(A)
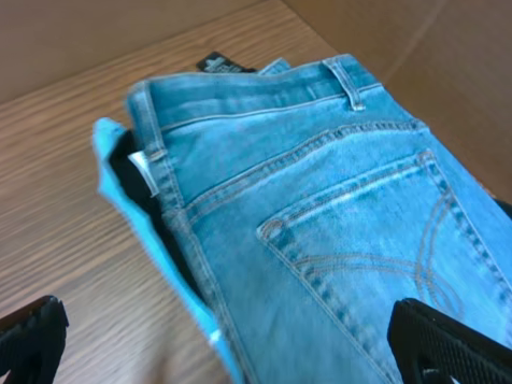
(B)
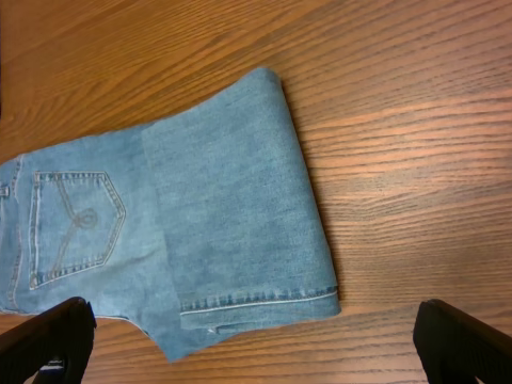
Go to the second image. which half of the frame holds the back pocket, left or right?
Left
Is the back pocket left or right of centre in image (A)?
Right
